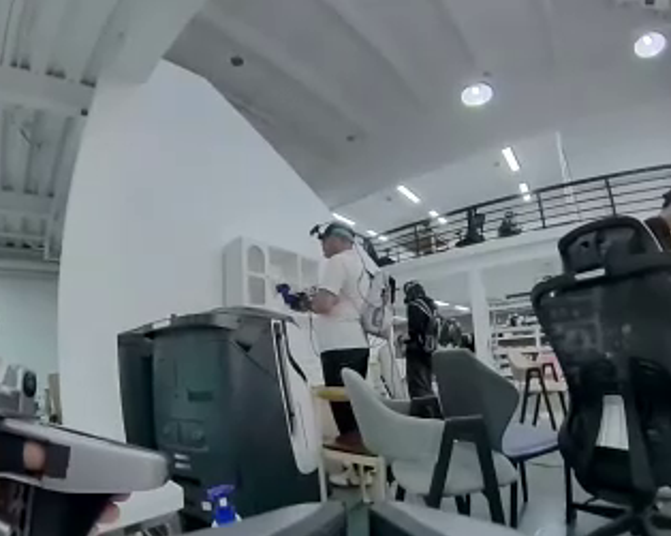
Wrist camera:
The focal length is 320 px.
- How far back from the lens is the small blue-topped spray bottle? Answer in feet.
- 1 ft
